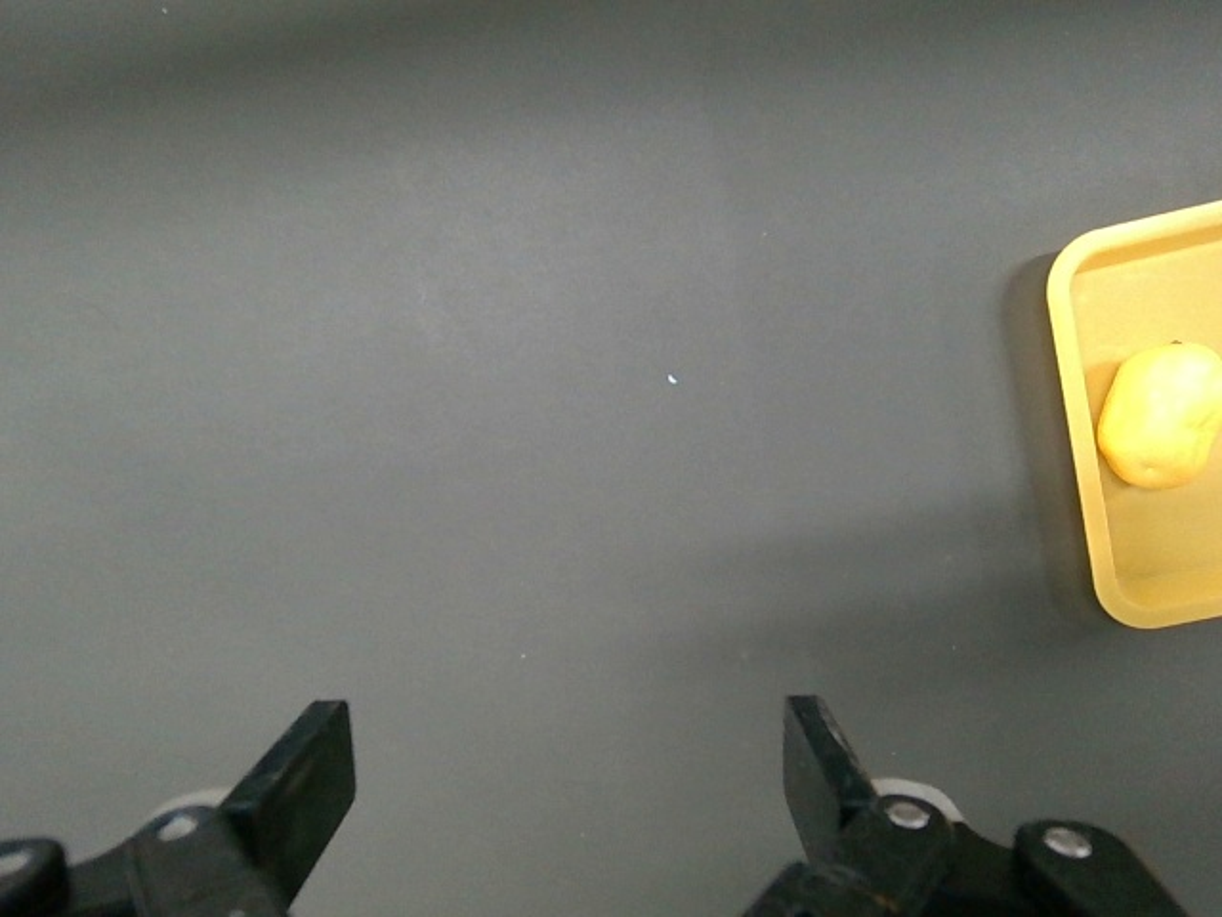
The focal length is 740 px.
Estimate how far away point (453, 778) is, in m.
0.549
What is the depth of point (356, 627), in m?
0.540
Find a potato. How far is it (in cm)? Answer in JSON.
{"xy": [1161, 415], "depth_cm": 44.5}
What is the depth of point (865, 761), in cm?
53.2
